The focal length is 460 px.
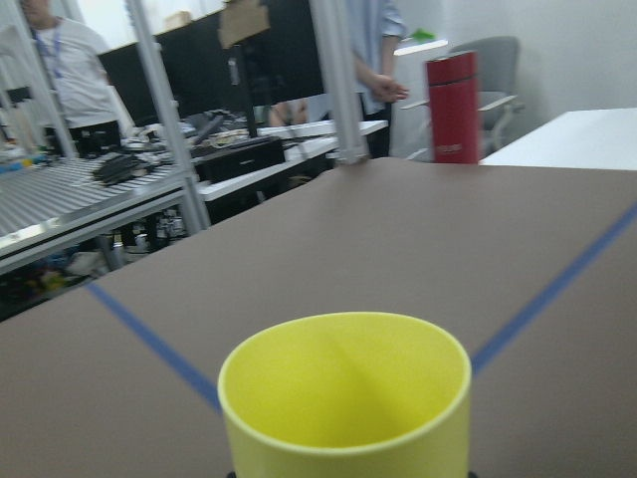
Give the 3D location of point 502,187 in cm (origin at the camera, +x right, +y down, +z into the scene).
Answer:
(20.0, -5.8, 50.5)

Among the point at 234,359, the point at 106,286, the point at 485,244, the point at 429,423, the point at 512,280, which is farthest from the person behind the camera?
the point at 106,286

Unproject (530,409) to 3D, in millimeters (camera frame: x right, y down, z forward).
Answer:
(101, 81, 220)

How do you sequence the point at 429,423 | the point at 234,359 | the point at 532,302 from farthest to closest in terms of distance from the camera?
the point at 532,302 > the point at 234,359 > the point at 429,423

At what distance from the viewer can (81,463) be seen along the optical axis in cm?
27.4

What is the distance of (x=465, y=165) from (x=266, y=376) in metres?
0.52

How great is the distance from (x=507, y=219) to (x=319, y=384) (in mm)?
322

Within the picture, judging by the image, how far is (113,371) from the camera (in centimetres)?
36.3

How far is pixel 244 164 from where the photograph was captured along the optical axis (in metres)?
1.25

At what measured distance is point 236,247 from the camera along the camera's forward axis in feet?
1.81

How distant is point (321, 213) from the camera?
587 mm

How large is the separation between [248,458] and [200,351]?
0.25 metres

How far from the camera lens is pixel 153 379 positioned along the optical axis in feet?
1.11

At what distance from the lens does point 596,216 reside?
1.262ft

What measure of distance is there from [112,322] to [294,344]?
0.35 meters

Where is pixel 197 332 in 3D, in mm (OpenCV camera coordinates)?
(-102, 77, 388)

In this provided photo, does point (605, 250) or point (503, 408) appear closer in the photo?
point (503, 408)

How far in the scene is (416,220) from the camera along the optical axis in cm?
48.2

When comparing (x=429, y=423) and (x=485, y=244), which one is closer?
(x=429, y=423)

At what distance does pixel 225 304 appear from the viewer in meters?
0.42

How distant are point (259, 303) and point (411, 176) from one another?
0.32 m

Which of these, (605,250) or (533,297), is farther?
(605,250)

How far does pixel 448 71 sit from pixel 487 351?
0.46 metres
